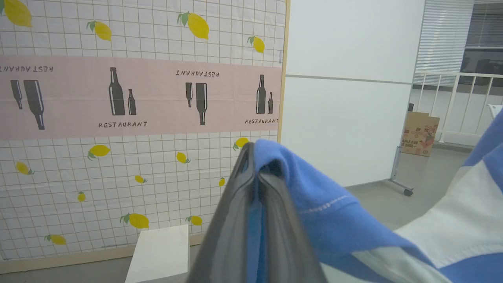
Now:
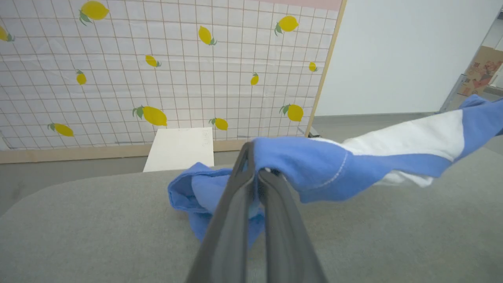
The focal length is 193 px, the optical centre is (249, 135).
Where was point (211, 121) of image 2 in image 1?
[187, 219]
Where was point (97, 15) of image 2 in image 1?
[101, 153]
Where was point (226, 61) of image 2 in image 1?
[198, 172]
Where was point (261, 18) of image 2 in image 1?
[222, 141]
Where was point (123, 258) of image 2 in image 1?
out of view
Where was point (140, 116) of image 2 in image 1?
[126, 222]
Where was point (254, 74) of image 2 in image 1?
[221, 178]
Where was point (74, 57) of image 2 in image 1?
[78, 182]
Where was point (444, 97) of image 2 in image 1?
[389, 167]
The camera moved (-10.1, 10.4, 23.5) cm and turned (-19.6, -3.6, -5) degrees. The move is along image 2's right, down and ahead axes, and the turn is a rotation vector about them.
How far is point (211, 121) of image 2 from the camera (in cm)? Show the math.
Match in image 1: (187, 219)
Lens distortion: small
Corrected for the turn = (187, 219) rotated by (19.6, 3.6, 5) degrees = (201, 143)
Shift in y = 143 - 121 = 22 px
Pixels from centre = 143 - 135 = 8 px
Depth = (focal length · move down - pixels from centre · move ahead) / shift = (193 · 10.4 - 8 · 23.5) / 22 = (2007.2 - 188) / 22 = 1819.2 / 22 = 82.7 cm
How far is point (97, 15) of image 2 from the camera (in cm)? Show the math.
Match in image 1: (101, 153)
Lens distortion: too large to triangulate
Estimated depth ≈ 53.6 cm
